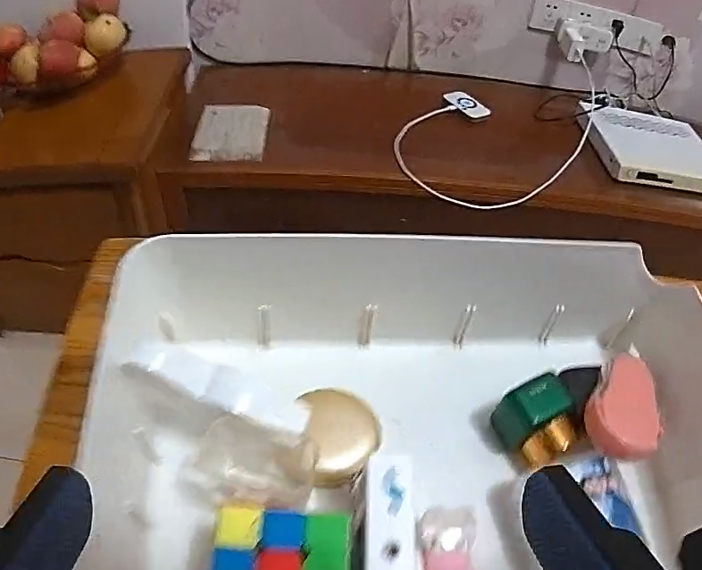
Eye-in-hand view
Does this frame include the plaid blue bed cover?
no

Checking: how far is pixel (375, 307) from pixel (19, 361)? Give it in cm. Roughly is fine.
103 centimeters

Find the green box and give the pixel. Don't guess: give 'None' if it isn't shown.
(530, 421)

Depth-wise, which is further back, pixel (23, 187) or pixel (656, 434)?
pixel (23, 187)

